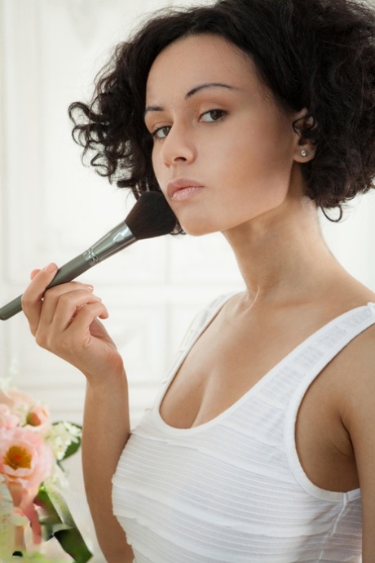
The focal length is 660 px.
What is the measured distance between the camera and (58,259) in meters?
2.11

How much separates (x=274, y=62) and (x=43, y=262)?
149 cm

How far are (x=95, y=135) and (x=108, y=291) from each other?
1192mm

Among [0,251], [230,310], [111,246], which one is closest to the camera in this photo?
[111,246]

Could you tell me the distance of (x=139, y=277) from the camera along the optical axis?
217 cm

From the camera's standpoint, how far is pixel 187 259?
86.7 inches

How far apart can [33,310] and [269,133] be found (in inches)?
13.0

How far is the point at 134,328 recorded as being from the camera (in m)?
2.18

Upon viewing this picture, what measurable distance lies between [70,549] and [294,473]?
242mm

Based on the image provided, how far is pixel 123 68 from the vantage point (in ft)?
2.93

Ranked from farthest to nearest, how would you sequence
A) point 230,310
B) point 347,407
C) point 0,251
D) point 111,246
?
point 0,251, point 230,310, point 111,246, point 347,407

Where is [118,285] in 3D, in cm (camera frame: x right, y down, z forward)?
(-22, 1, 215)

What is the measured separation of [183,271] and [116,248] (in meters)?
1.45

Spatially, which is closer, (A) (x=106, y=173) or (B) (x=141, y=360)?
(A) (x=106, y=173)

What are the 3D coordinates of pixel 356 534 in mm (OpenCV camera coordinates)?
(180, 269, 707)

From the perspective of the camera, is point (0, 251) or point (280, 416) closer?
point (280, 416)

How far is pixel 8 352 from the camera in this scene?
2.11 meters

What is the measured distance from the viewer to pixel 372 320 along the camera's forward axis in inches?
26.1

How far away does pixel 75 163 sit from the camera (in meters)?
2.09

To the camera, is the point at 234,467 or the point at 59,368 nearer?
the point at 234,467

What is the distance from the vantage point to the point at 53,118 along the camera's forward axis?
2066mm

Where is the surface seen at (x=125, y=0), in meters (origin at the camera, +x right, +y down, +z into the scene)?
(-0.20, -0.88, 2.08)

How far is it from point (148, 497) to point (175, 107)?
441 millimetres
